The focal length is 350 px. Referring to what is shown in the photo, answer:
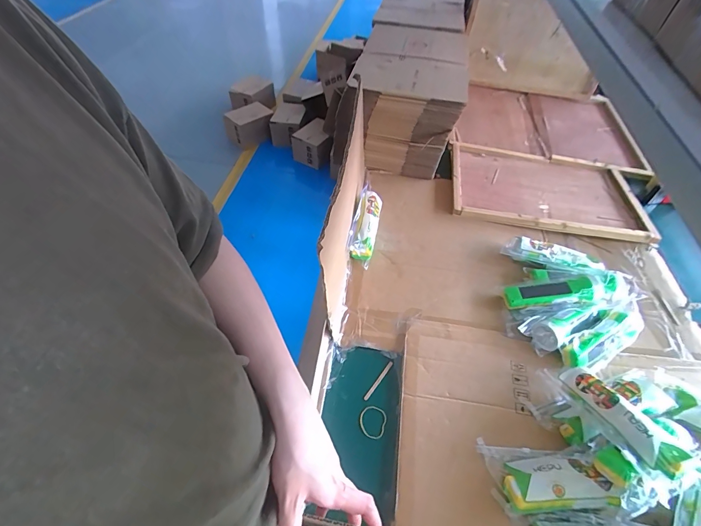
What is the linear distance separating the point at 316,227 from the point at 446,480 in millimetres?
1738

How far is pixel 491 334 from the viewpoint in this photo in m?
0.661

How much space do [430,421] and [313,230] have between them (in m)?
1.651

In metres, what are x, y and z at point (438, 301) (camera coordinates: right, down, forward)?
(0.179, 0.077, 0.715)

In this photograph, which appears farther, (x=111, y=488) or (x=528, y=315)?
(x=528, y=315)

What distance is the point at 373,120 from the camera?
87.6cm

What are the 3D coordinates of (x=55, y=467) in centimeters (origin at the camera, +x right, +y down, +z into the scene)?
(-12.5, 8.6, 14.9)

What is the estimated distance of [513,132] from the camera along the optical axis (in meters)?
1.186

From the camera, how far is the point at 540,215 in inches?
33.51

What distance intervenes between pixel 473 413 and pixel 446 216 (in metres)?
0.465

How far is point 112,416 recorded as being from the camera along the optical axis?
17.7 cm

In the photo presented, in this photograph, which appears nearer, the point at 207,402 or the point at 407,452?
the point at 207,402

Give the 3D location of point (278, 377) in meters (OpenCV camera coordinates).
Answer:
(-0.072, 0.115, 0.357)

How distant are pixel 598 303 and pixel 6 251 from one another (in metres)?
0.813

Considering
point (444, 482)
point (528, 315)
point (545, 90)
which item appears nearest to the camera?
point (444, 482)

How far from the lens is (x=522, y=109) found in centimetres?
129.5

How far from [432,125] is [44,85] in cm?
77.6

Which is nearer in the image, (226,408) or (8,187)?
(8,187)

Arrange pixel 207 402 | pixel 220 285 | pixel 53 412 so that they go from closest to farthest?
pixel 53 412
pixel 207 402
pixel 220 285

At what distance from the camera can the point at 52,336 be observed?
0.153 meters

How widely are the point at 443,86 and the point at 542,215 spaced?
409mm

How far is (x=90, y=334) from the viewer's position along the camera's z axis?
0.168m

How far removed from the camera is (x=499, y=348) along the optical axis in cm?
64.9
